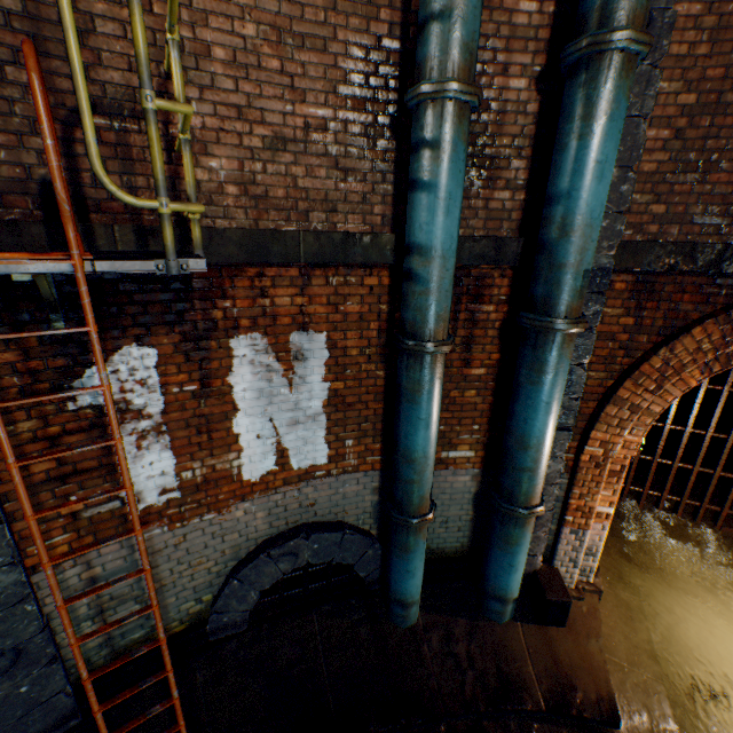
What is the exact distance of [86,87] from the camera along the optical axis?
5.37ft

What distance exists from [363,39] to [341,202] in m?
1.24

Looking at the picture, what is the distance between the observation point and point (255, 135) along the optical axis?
2.97 meters

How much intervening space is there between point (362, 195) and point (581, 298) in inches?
88.2

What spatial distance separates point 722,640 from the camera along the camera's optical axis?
5047 millimetres

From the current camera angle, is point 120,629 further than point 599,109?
Yes

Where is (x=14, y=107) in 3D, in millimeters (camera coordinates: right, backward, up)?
(-2209, -2299, 1627)

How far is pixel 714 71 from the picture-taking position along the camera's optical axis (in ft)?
10.5

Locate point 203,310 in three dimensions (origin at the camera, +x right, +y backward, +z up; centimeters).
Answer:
(-143, -322, 49)

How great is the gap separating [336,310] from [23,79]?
261 cm

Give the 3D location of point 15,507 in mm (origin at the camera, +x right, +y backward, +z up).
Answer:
(-2761, -2883, -1113)

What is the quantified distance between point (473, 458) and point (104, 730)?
400cm

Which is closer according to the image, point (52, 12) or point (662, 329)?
point (52, 12)

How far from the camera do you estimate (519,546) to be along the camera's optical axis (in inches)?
171

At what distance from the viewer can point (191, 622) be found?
416 cm

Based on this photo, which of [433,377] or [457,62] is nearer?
[457,62]

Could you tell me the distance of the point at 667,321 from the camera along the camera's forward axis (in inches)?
154

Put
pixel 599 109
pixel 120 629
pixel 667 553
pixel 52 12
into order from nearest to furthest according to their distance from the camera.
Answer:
pixel 52 12 → pixel 599 109 → pixel 120 629 → pixel 667 553

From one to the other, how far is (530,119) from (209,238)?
10.2 feet

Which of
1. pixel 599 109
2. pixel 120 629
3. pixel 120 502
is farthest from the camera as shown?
pixel 120 629

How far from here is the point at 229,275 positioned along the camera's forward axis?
127 inches

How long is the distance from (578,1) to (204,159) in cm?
344

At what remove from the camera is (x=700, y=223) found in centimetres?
358
